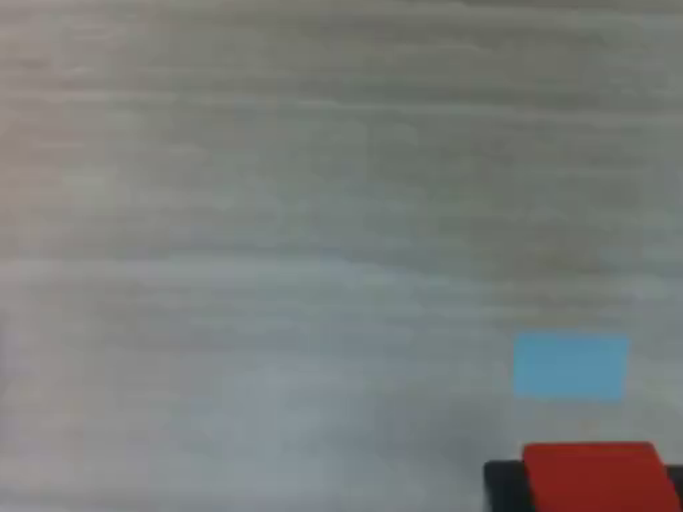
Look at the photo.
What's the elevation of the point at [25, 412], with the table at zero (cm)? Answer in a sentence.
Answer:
Its height is 0.0 cm.
